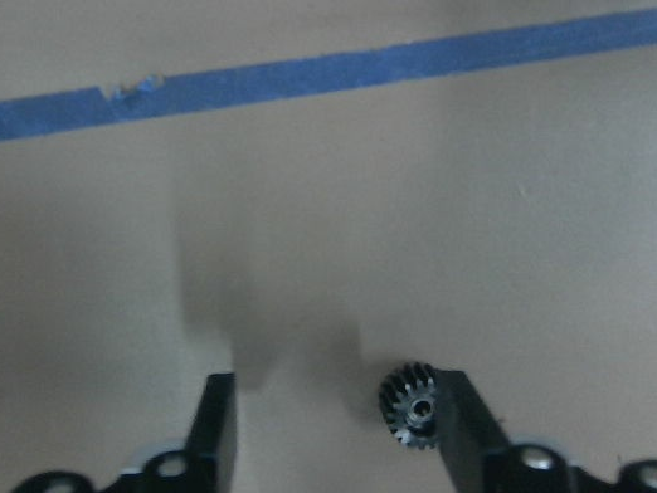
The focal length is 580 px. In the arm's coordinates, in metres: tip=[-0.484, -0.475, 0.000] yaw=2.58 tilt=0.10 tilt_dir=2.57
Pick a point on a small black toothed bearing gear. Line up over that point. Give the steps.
Small black toothed bearing gear: at (408, 393)
Spot straight below the gripper: (329, 386)
Error right in the picture: about 0.021 m
Error up in the picture: about 0.001 m
Picture right, in the arm's axes = (cos(yaw), sin(yaw)) = (cos(2.58), sin(2.58)) = (-0.846, 0.533)
Picture up, in the arm's axes = (-sin(yaw), cos(yaw)) = (-0.533, -0.846)
Move = error right * picture right + error up * picture up = 0.021 * (-0.846, 0.533) + 0.001 * (-0.533, -0.846) = (-0.018, 0.010) m
Target = tip + move = (-0.484, -0.475) + (-0.018, 0.010) = (-0.502, -0.465) m
Distance to move = sqrt((-0.018)^2 + 0.010^2) = 0.021 m
Already lined up (within 0.02 m)? 0.021 >= 0.02, so no
